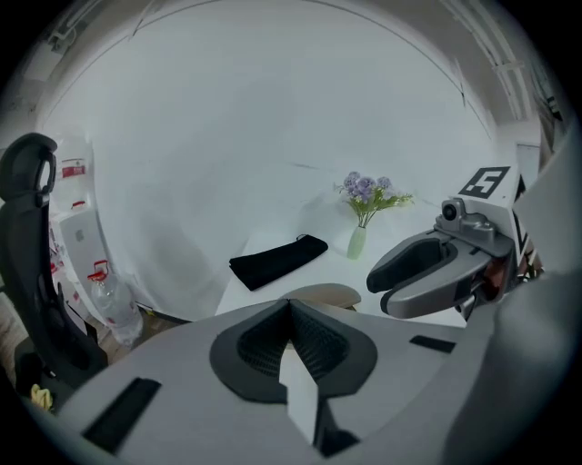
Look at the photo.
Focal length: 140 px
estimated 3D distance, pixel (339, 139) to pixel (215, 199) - 563 mm
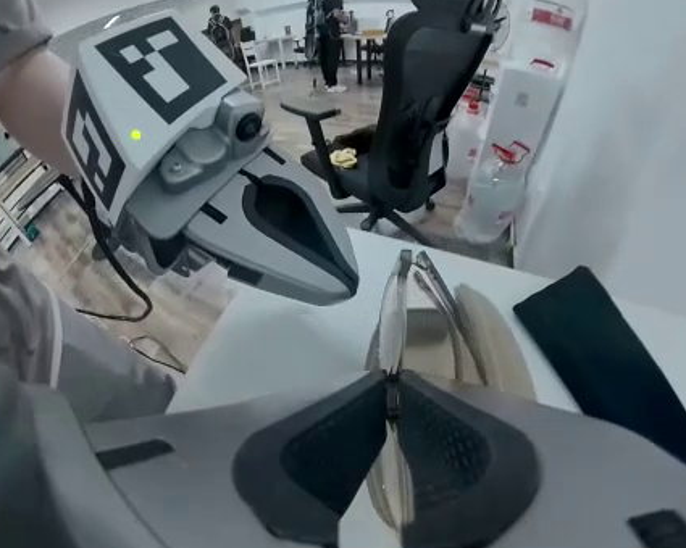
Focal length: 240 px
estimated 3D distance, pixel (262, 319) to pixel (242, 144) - 175 mm
